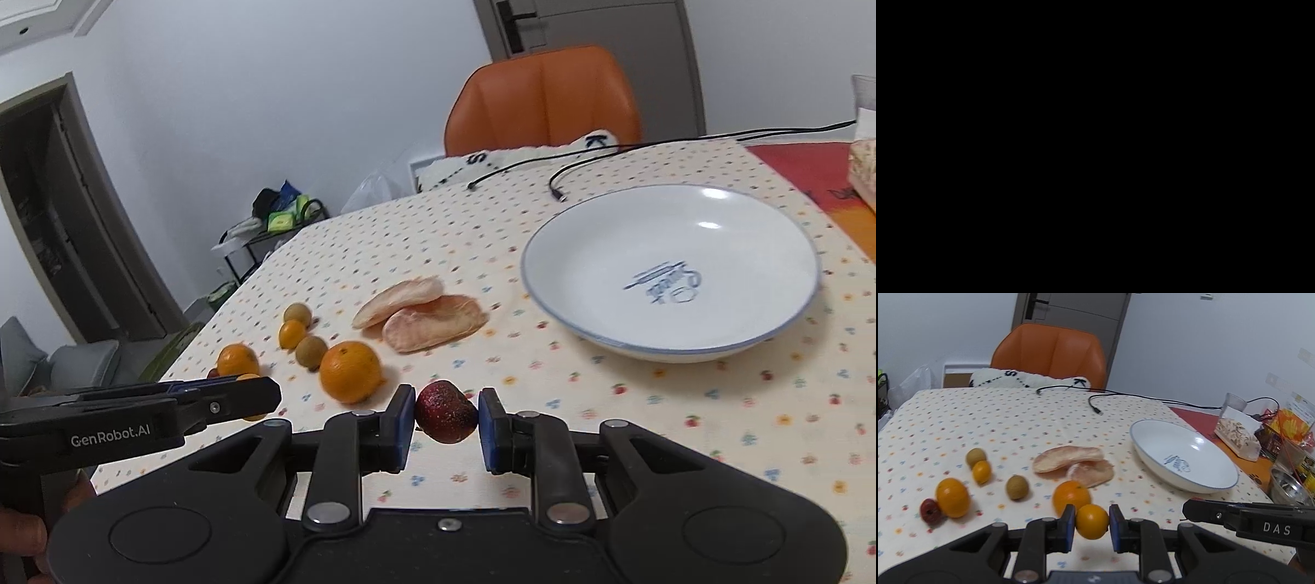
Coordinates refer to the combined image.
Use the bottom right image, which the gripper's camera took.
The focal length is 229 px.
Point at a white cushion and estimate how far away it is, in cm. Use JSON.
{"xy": [1023, 378], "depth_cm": 80.6}
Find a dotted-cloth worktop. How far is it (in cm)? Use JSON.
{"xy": [1004, 422], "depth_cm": 37.8}
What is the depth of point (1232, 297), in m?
0.794
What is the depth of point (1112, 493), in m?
0.287
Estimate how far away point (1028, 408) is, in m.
0.451
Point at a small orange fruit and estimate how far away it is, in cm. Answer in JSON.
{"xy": [1092, 520], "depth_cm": 13.6}
